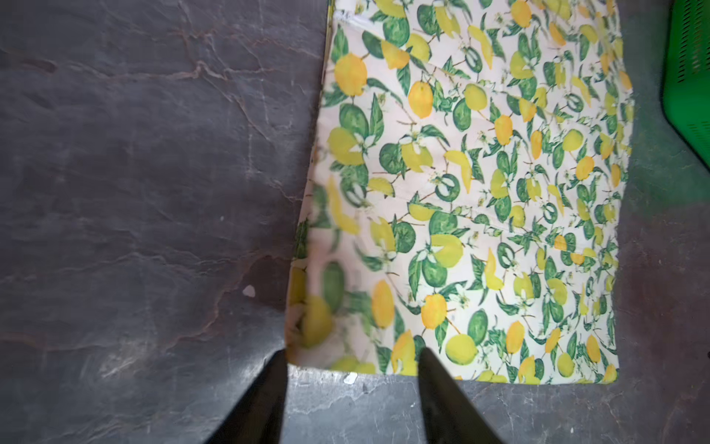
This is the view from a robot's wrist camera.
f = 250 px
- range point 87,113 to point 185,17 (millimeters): 63
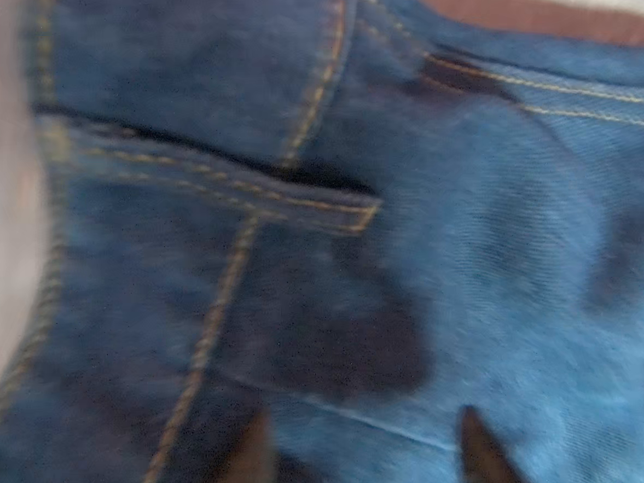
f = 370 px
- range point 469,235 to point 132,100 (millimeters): 100
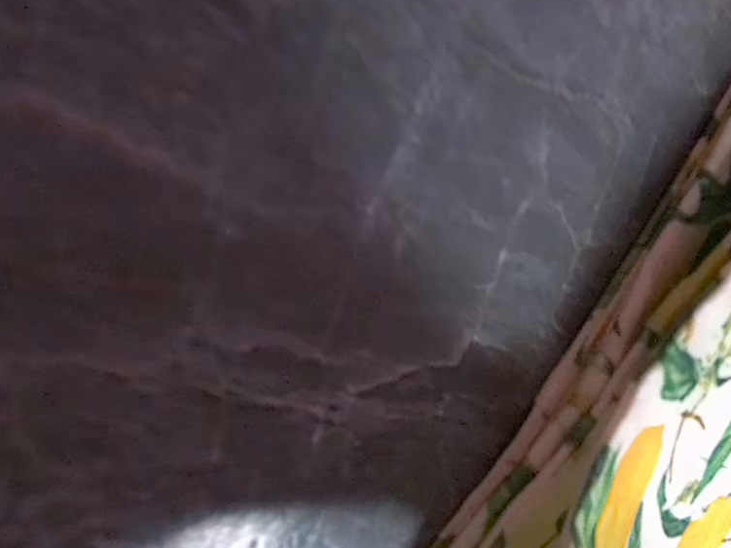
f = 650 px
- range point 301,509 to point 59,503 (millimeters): 27
